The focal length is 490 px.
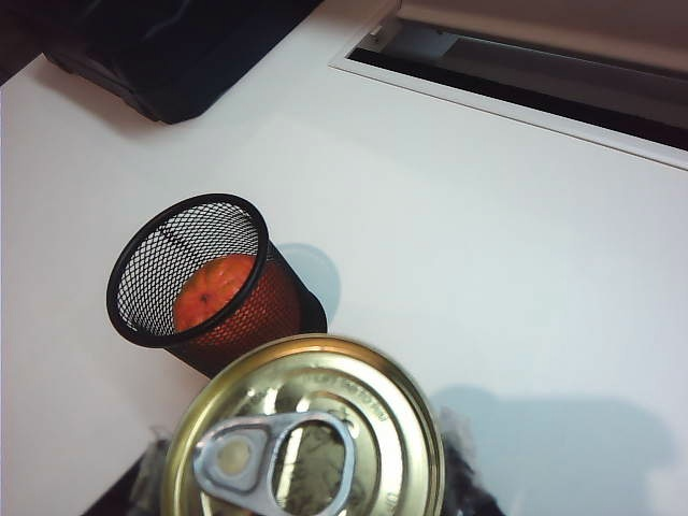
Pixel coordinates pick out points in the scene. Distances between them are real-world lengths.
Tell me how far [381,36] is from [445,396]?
36.7cm

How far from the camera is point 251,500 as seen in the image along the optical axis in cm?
9.0

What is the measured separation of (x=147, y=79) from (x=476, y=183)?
1.052 ft

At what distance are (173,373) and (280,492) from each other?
27.3cm

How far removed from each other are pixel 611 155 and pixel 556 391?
0.550 feet

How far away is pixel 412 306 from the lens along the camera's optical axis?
0.310m

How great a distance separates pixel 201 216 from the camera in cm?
27.5

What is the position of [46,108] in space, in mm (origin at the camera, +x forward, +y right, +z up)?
(629, -389, 190)

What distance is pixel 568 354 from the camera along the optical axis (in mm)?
265

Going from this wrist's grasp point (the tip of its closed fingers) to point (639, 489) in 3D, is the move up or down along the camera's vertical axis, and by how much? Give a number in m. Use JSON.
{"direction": "down", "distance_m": 0.069}

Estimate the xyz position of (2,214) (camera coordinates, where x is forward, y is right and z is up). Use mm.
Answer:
(521, -369, 45)

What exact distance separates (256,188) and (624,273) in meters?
0.282

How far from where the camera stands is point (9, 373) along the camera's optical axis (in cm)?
38.7

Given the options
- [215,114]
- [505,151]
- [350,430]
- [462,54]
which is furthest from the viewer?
[215,114]

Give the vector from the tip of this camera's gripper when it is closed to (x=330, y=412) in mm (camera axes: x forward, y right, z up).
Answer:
(3, 5, 6)

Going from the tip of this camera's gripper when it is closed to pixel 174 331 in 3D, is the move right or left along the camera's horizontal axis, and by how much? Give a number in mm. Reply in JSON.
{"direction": "left", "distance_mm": 92}

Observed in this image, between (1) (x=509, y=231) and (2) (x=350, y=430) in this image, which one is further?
(1) (x=509, y=231)

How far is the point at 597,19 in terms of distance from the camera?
38.2 cm

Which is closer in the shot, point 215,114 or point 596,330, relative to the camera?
point 596,330

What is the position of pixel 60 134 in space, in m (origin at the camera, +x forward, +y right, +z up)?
(0.579, -0.341, 0.143)

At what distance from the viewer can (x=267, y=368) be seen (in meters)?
0.106

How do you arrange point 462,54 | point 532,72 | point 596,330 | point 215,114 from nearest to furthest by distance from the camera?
1. point 596,330
2. point 532,72
3. point 462,54
4. point 215,114

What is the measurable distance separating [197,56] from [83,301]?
24.5cm

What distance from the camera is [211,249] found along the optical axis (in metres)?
0.288

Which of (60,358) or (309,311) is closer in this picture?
(309,311)

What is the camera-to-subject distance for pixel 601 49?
1.270 ft

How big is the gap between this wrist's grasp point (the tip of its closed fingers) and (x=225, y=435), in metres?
0.016
